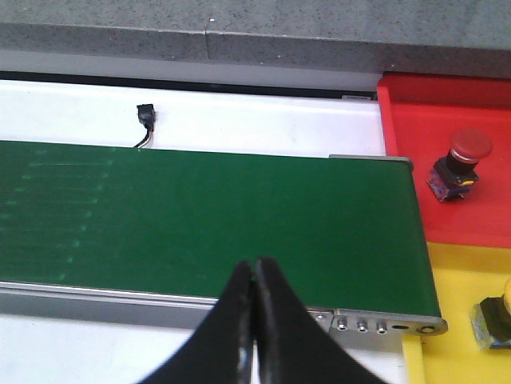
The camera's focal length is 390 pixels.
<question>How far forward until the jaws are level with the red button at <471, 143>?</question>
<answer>27 centimetres</answer>
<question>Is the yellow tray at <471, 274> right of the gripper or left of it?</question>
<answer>right</answer>
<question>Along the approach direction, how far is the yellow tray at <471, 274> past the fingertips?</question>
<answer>22 centimetres</answer>
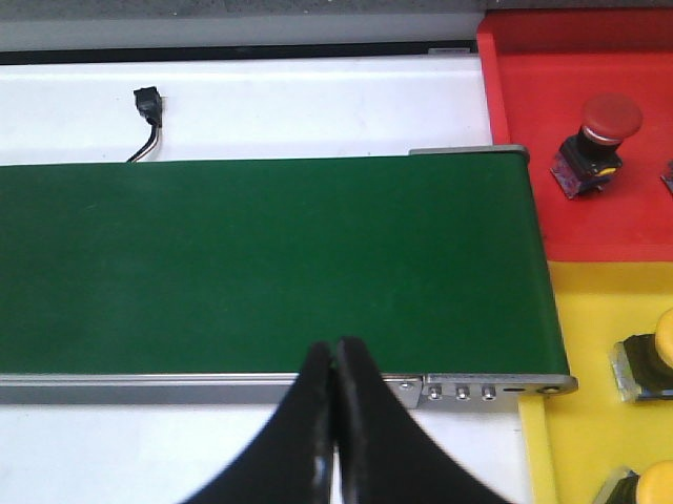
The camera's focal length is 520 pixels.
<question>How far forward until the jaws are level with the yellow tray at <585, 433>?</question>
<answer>16 centimetres</answer>
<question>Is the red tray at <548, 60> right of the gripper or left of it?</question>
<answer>right</answer>
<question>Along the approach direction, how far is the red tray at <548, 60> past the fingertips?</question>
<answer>40 centimetres</answer>
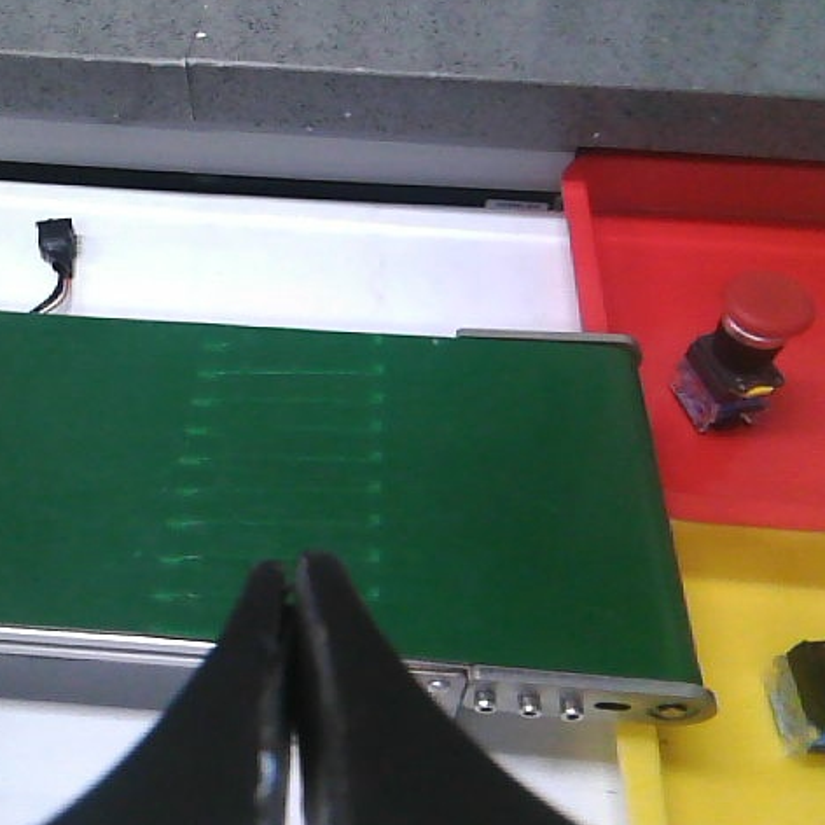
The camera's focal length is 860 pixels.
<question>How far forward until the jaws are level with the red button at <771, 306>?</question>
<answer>27 centimetres</answer>
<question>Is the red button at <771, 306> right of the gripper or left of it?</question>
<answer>right</answer>
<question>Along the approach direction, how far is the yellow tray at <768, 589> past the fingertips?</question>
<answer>22 centimetres</answer>
